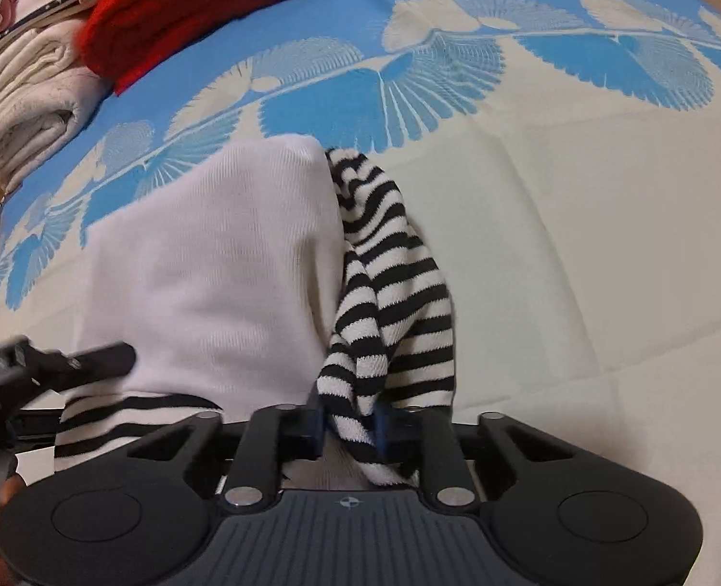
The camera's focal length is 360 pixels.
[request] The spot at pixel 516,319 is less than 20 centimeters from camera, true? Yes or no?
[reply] yes
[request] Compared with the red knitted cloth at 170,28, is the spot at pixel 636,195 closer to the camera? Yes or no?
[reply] yes
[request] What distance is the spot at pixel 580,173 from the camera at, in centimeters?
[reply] approx. 19.7 centimeters
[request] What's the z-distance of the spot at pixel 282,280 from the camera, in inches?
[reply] approx. 5.6 inches
